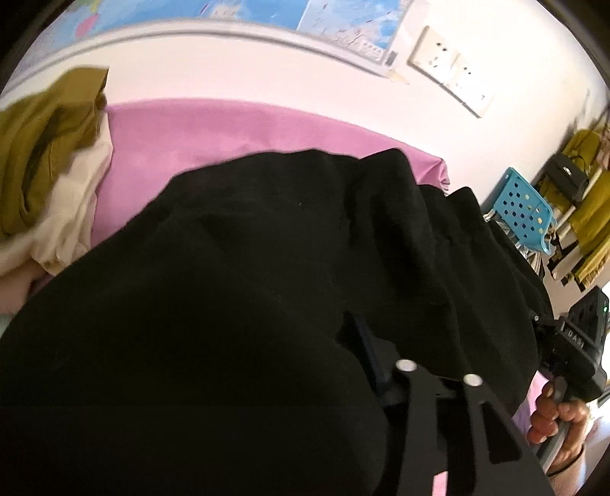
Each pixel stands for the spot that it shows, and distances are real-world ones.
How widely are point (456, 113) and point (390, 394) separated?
494mm

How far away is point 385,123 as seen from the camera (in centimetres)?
32.2

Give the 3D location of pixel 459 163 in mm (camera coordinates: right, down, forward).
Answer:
(372, -236, 436)

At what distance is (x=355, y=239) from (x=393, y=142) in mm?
313

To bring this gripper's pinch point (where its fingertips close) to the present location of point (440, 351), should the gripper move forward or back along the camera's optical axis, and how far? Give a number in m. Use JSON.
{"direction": "back", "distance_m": 0.032}

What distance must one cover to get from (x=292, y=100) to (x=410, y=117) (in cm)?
20.7

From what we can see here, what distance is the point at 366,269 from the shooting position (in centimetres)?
13.4

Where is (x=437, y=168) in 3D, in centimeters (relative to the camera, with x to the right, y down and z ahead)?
(27.8, -19.6, 40.5)

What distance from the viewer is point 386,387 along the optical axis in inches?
2.53

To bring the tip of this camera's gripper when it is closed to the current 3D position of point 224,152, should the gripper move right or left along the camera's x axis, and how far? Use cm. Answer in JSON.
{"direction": "left", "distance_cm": 9.9}

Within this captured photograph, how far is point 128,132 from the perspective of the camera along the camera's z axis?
0.200m

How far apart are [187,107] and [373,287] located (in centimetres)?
29.1

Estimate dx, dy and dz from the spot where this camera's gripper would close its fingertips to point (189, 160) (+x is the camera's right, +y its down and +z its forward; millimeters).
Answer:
(-127, -146, 87)

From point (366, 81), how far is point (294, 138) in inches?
5.51

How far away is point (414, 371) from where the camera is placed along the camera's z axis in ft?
0.221

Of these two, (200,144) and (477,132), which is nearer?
(200,144)

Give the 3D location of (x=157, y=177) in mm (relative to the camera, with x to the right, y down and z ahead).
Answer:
(-148, -85, 190)

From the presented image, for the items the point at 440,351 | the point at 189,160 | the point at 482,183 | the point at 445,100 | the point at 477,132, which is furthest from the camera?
the point at 482,183

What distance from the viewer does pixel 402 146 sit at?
0.364 metres

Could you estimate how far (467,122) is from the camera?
1.094 ft

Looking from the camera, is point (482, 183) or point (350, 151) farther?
point (482, 183)

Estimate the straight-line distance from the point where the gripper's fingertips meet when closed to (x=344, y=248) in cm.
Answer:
5.0

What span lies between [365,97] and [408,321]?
0.322 metres

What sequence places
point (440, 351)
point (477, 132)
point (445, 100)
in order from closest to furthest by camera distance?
1. point (440, 351)
2. point (445, 100)
3. point (477, 132)

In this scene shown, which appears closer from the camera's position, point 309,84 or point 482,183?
point 309,84

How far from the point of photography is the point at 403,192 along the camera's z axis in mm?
154

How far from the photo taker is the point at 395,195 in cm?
15.5
